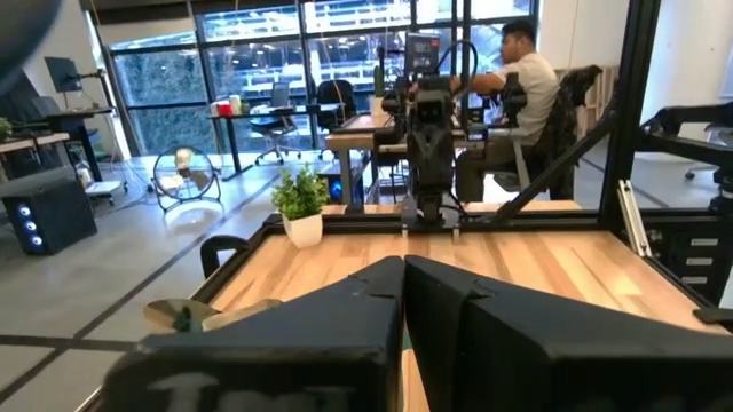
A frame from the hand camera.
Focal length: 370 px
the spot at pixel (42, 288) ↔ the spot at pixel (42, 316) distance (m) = 0.40
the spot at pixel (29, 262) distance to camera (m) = 2.71
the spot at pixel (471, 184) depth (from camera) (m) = 2.19
